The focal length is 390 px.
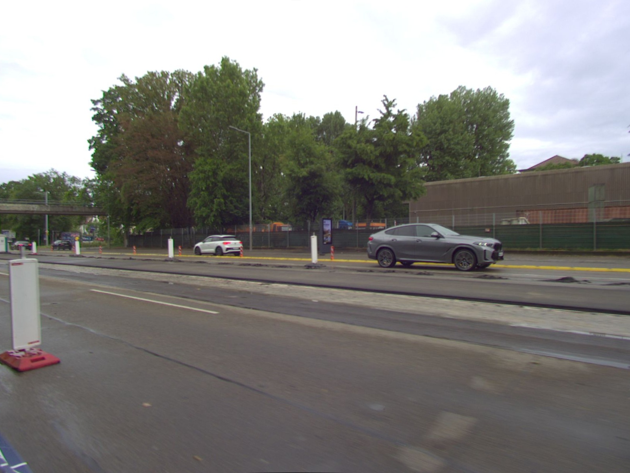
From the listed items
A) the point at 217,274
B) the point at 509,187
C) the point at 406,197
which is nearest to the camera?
the point at 217,274

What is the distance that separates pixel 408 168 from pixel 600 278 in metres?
19.1

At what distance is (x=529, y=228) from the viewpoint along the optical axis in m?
23.7

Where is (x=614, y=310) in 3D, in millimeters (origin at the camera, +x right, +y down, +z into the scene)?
(5064, 1220, 6882)

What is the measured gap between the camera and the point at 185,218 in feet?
174

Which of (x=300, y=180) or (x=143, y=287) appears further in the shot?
(x=300, y=180)

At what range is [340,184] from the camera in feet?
116

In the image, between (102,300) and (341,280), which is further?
(341,280)

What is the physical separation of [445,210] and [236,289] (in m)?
40.5

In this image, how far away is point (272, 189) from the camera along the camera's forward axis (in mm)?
47401

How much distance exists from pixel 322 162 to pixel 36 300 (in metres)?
27.5

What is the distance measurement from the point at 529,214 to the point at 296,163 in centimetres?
2162

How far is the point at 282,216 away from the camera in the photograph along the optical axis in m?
72.0

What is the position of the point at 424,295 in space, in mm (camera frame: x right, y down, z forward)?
(2457, 1280, 8950)

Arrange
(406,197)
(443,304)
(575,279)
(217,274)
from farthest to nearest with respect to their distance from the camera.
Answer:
(406,197)
(217,274)
(575,279)
(443,304)

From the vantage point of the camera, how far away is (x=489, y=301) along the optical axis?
811 centimetres

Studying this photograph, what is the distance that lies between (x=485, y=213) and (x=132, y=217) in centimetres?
4363

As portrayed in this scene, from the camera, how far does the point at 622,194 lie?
37033 mm

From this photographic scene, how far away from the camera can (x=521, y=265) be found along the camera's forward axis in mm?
17536

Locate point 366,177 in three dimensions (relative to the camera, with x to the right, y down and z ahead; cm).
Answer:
(349, -393, 2699)

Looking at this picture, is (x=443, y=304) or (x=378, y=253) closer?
(x=443, y=304)

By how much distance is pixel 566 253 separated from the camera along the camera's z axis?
22310 mm

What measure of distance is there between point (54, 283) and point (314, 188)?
2233 centimetres
